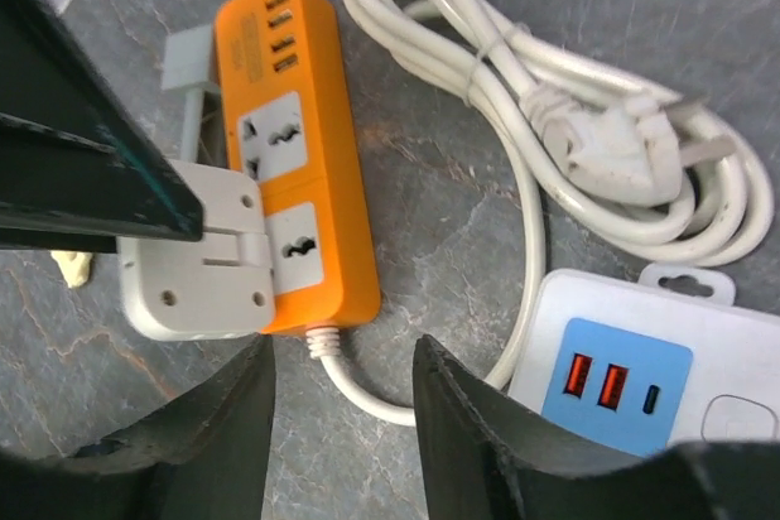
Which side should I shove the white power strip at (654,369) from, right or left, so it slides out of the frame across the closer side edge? Left.
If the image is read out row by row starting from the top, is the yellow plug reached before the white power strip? Yes.
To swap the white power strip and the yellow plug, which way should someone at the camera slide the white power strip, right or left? Left.
